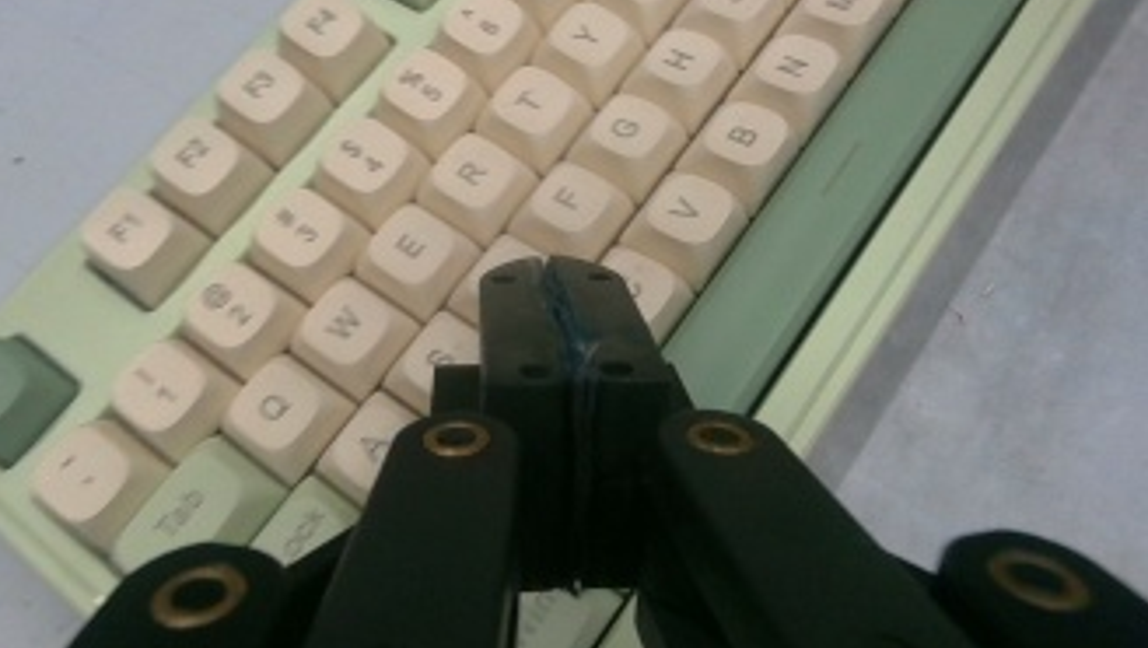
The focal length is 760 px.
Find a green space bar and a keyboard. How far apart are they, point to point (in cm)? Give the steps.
Green space bar: at (845, 145), depth ≈ 13.7 cm
Keyboard: at (463, 176), depth ≈ 14.3 cm
Difference in the image plane ≈ 6.9 cm
Depth difference = 14.3 - 13.7 = 0.6 cm
Total distance = √(difference in the image plane² + depth difference²) = √(6.9² + 0.6²) = 6.9 cm
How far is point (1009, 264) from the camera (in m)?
0.15
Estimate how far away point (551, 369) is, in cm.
8.6
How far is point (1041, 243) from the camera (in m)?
0.15
